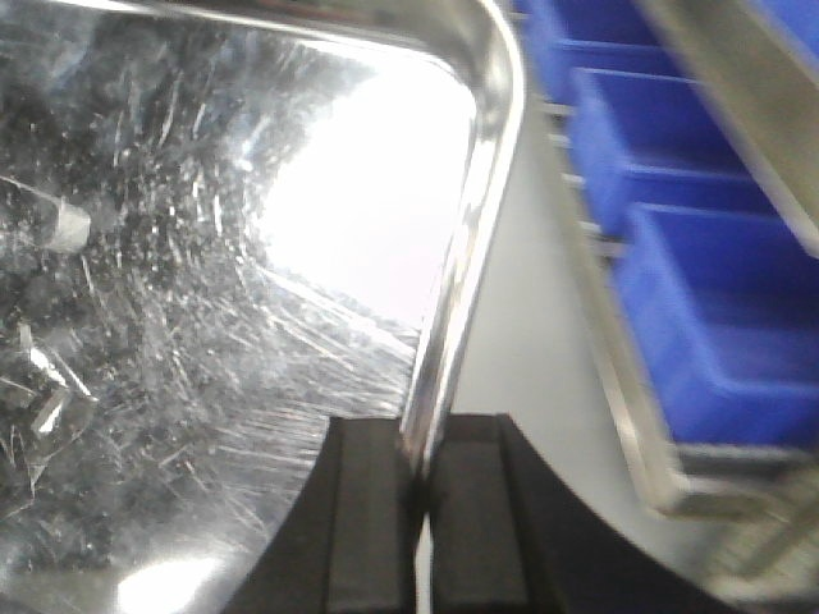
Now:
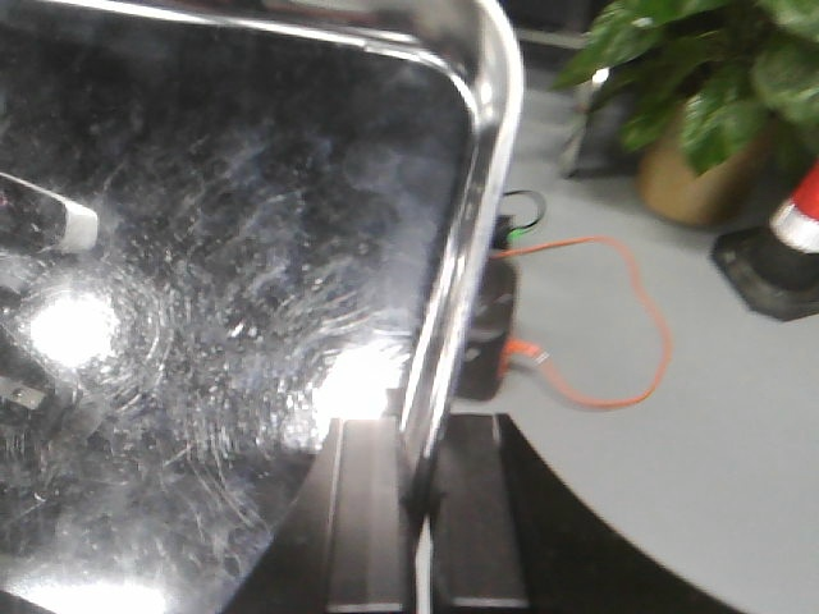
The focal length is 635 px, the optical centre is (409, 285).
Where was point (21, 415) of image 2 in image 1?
[15, 413]
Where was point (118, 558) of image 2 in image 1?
[113, 557]
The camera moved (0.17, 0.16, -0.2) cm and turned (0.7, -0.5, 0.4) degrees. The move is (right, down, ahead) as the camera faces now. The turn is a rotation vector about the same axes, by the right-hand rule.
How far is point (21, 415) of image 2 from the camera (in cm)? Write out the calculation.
In image 1: (15, 413)
Lens distortion: small
With the camera's turn undone = (15, 413) rotated by (-0.7, 0.5, -0.4) degrees = (23, 423)
Shift in y = 423 - 415 = 8 px, too small to triangulate
Depth by eye ≈ 18.1 cm
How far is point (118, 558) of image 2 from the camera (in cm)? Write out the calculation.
In image 1: (113, 557)
Lens distortion: small
With the camera's turn undone = (113, 557) rotated by (-0.7, 0.5, -0.4) degrees = (120, 567)
Shift in y = 567 - 558 = 9 px, too small to triangulate
Depth by eye ≈ 16.1 cm
